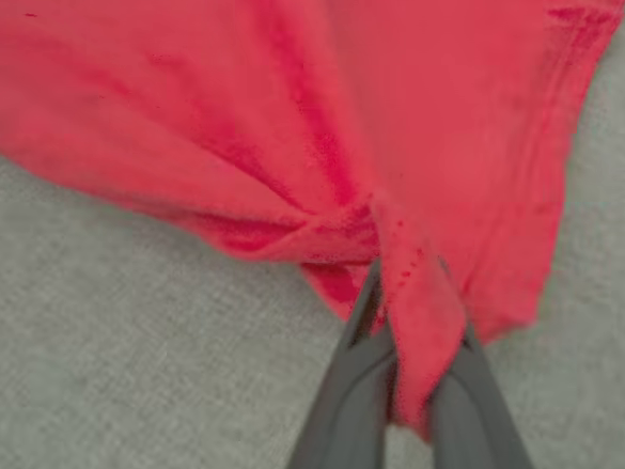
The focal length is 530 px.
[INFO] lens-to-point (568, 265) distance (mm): 179
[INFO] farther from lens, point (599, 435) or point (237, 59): point (237, 59)
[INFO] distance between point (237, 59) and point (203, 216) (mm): 69
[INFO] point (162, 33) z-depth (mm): 227
